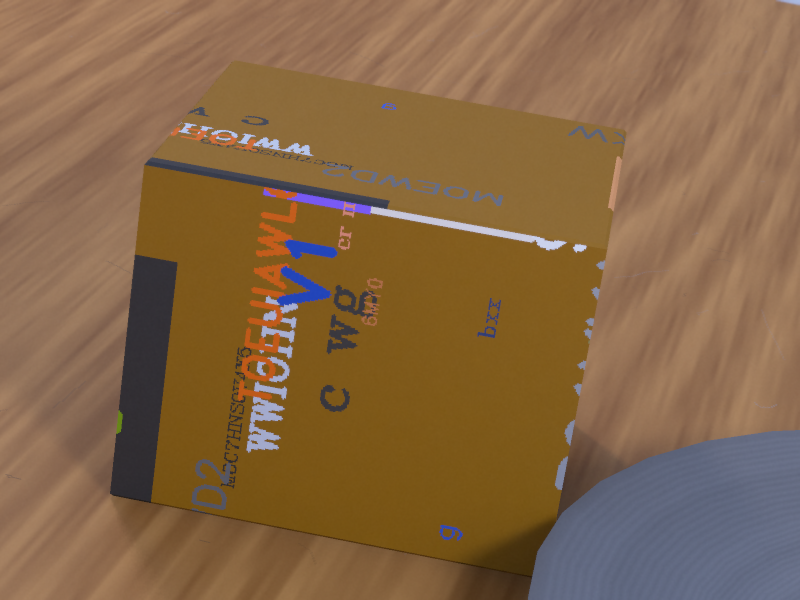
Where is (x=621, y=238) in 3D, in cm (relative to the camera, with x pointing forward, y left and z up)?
(75.4, -7.6, 2.1)

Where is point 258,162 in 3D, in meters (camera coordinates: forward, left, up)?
(0.507, 0.033, 0.032)

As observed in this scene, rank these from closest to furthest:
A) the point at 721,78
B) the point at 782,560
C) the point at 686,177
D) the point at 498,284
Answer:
the point at 498,284 → the point at 782,560 → the point at 686,177 → the point at 721,78

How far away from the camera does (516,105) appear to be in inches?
34.86

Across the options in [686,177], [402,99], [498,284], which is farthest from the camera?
[686,177]

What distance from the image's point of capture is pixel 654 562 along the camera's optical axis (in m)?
0.506

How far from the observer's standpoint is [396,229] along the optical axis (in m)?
0.493

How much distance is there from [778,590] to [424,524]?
3.33 inches

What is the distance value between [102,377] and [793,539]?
7.39 inches

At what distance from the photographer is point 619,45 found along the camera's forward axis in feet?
3.277

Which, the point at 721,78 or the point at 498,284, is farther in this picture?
the point at 721,78

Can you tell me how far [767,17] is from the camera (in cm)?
109.2

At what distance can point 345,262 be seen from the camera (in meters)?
0.498

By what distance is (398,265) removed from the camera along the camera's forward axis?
49.6 cm

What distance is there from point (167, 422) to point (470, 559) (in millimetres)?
79

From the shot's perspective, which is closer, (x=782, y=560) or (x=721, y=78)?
(x=782, y=560)

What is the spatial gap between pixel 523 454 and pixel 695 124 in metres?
0.414

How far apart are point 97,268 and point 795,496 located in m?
0.228

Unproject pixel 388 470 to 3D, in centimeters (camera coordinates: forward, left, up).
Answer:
(51.4, 0.3, -4.0)

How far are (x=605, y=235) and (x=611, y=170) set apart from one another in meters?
0.049

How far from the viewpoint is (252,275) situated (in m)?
0.502

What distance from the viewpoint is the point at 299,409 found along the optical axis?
1.680 ft
